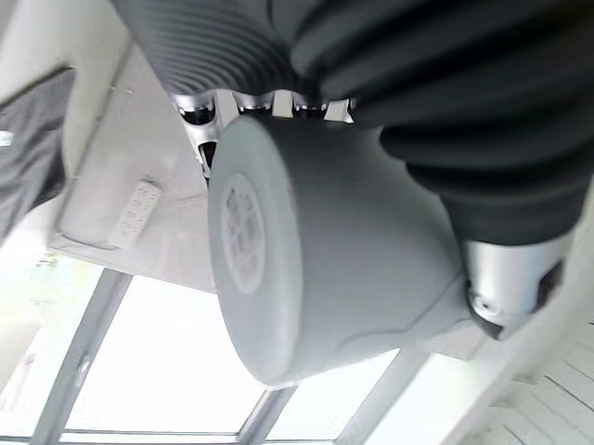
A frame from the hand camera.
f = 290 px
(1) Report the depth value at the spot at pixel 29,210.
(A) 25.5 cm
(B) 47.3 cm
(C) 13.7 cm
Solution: (B) 47.3 cm
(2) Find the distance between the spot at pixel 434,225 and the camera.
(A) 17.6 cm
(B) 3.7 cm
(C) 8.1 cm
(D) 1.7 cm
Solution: (C) 8.1 cm
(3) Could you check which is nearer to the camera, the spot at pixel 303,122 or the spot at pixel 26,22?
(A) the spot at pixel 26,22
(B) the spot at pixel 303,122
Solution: (B) the spot at pixel 303,122
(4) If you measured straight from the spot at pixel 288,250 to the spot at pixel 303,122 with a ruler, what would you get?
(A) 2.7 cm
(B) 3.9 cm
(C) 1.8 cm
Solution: (B) 3.9 cm
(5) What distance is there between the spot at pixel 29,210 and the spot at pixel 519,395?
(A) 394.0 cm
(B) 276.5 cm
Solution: (B) 276.5 cm
